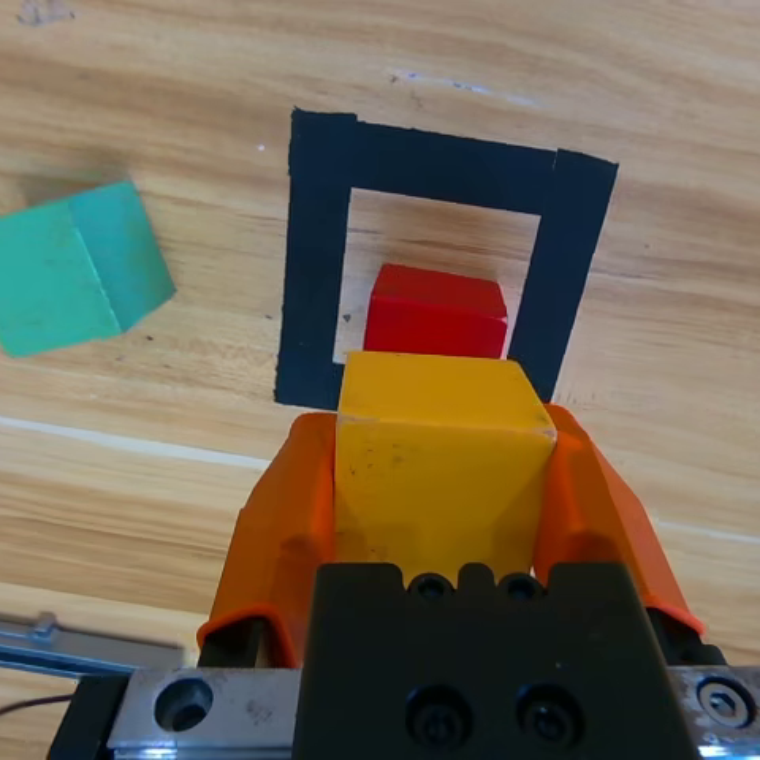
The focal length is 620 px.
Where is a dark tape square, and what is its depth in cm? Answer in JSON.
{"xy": [315, 252], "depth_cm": 21.0}
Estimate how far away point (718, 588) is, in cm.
26.4
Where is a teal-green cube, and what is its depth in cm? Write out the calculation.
Position in the image: (59, 265)
Endpoints: (44, 204), (82, 342)
Apparent span = sqrt((82 - 44)^2 + (342 - 204)^2) = 143 px
Real span ≈ 4.0 cm
Distance = focal length * real span / apparent span = 620 * 4.0 / 143 = 17.3 cm
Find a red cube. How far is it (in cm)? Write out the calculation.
Position in the image: (437, 312)
Endpoints: (368, 306), (508, 315)
Apparent span = sqrt((508 - 368)^2 + (315 - 306)^2) = 140 px
Real span ≈ 3.9 cm
Distance = focal length * real span / apparent span = 620 * 3.9 / 140 = 17.3 cm
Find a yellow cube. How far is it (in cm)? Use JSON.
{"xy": [440, 459], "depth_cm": 12.3}
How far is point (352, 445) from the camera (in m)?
0.12
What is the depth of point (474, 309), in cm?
17.7
